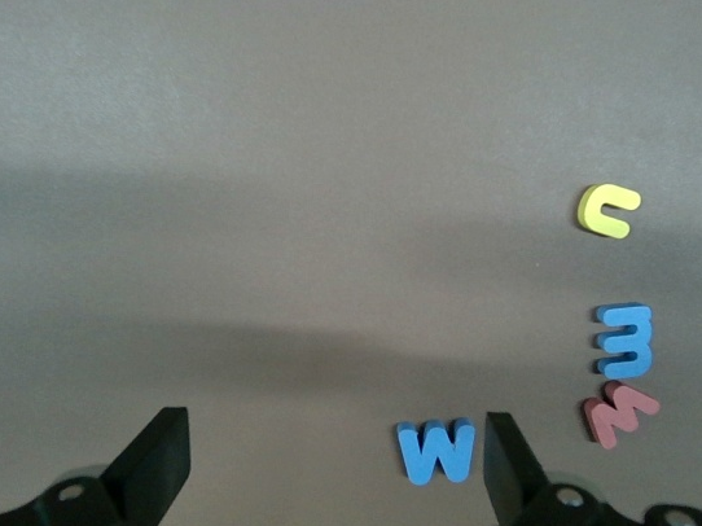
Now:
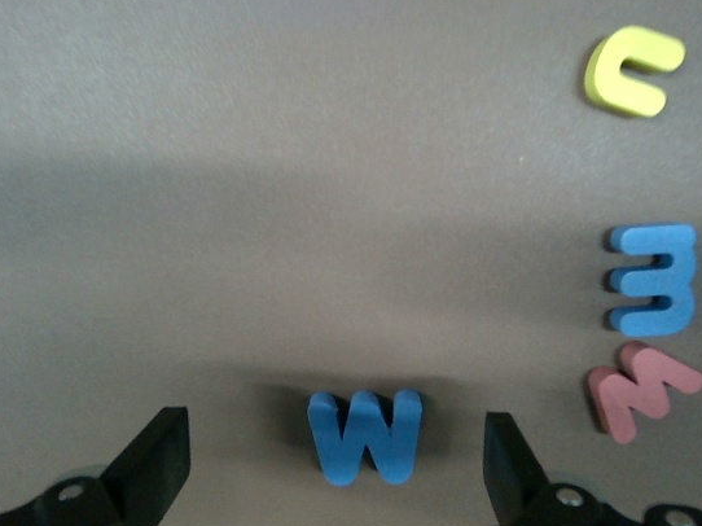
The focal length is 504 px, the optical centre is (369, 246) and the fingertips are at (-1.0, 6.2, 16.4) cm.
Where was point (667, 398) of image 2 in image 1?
[636, 418]
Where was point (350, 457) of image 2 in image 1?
[426, 467]
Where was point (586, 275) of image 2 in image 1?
[580, 337]
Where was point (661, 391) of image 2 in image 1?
[632, 414]
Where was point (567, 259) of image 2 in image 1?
[567, 326]
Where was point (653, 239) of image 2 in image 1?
[624, 315]
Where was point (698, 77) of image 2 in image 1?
[649, 213]
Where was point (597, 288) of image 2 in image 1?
[588, 345]
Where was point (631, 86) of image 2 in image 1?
[608, 220]
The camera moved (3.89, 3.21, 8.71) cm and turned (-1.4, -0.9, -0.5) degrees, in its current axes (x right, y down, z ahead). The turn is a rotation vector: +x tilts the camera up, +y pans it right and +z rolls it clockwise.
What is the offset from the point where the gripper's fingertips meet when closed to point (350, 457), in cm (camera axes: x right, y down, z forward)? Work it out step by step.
In image 1: (426, 467)
Lens distortion: small
With the camera's turn undone = (426, 467) rotated by (1.4, 0.9, 0.5) degrees = (432, 453)
Parallax in x = 432 − 350 = 82 px
Pixels from centre = 432 − 369 = 63 px
Depth = (focal length × move right − pixels from centre × move ahead) / parallax = (504 × 3.89 − 63 × 8.71) / 82 = (1960.56 − 548.73) / 82 = 1411.83 / 82 = 17.2 cm
Right of the camera = (x − centre x) × depth / focal length = (350 − 369) × 17.2 / 504 = -0.6 cm
Down from the camera = (y − centre y) × depth / focal length = (457 − 246) × 17.2 / 504 = 7.2 cm
Offset = (right, down, depth) − fingertips = (-0.6, 7.2, 17.2) − (-1.0, 6.2, 16.4) = (0.4, 1.0, 0.8) cm
Would closing now pinch that exact spot? maybe
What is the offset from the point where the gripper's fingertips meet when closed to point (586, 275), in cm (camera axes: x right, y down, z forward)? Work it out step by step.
In image 1: (580, 337)
Lens distortion: small
With the camera's turn undone = (580, 337) rotated by (1.4, 0.9, 0.5) degrees = (588, 327)
Parallax in y = 327 − 275 = 52 px
Pixels from centre = 327 − 246 = 81 px
Depth = (focal length × move down − pixels from centre × move ahead) / parallax = (504 × 3.21 − 81 × 8.71) / 52 = (1617.84 − 705.51) / 52 = 912.33 / 52 = 17.5 cm
Right of the camera = (x − centre x) × depth / focal length = (586 − 369) × 17.5 / 504 = 7.5 cm
Down from the camera = (y − centre y) × depth / focal length = (275 − 246) × 17.5 / 504 = 1.0 cm
Offset = (right, down, depth) − fingertips = (7.5, 1.0, 17.5) − (-1.0, 6.2, 16.4) = (8.5, -5.2, 1.1) cm
Would closing now pinch that exact spot? no
